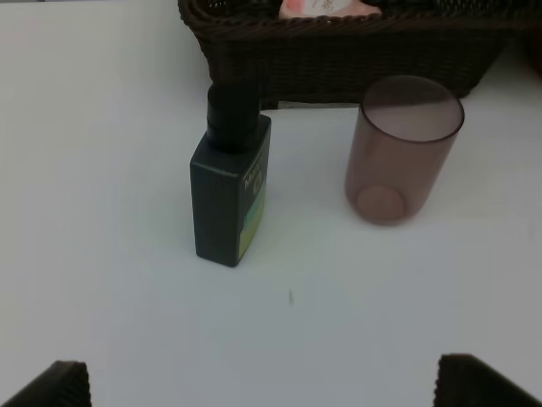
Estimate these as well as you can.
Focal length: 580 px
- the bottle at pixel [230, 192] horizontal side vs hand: left
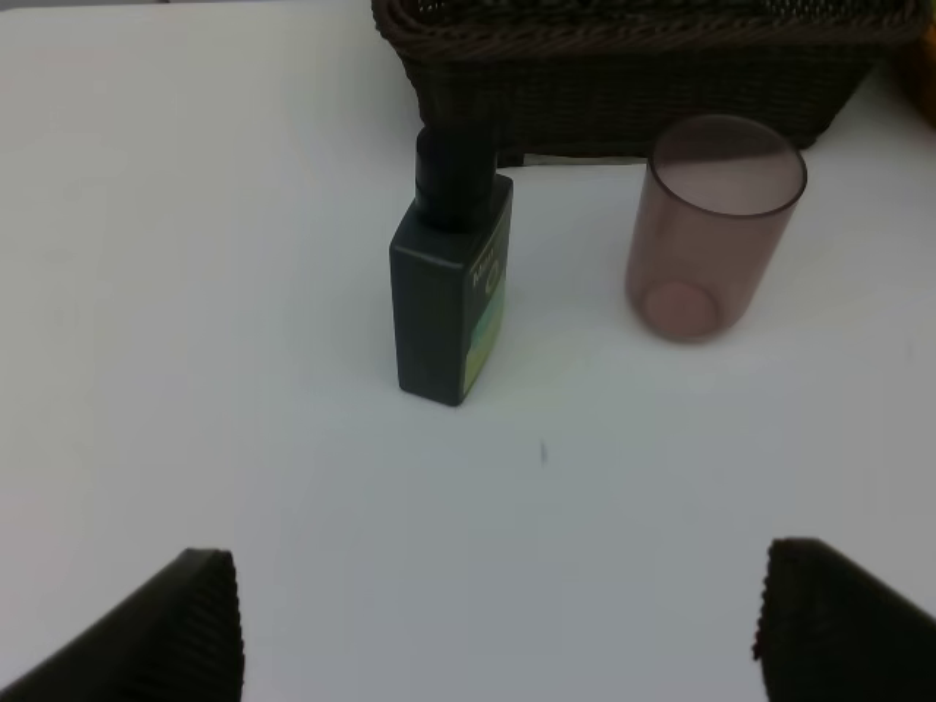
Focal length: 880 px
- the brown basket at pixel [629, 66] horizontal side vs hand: right
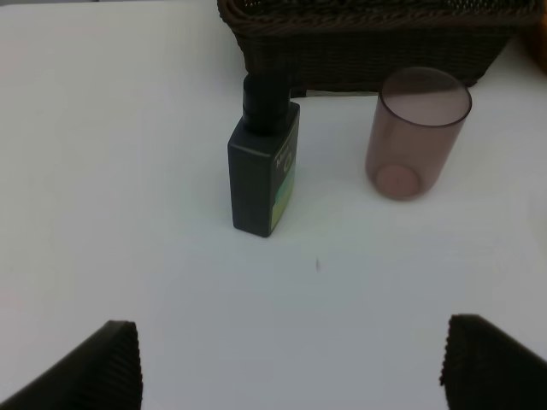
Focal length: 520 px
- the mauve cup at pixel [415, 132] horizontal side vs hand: right
